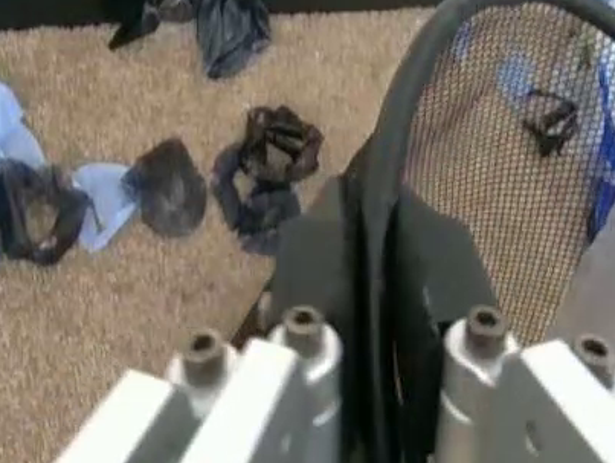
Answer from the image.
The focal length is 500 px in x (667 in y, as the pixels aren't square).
Which has the lower depth value, the surface at (331, 310) or the surface at (98, 89)? Answer in a sentence. In the depth comparison of the surface at (331, 310) and the surface at (98, 89), the closer one is the surface at (331, 310).
Please give distance of the surface at (479, 294) from the surface at (331, 310). I need it in centimetres. Answer in a sentence. The surface at (331, 310) lies at a distance from the surface at (479, 294) of about 2.9 cm.
Looking at this photo, what's the depth of the surface at (32, 428), in centimetres? Answer in a sentence. The surface at (32, 428) has a depth from the camera of 30.4 cm.
Give the depth of the surface at (247, 92) relative to the camera. I need it in centimetres. Answer in a sentence. The surface at (247, 92) sits 44.0 cm from the camera.
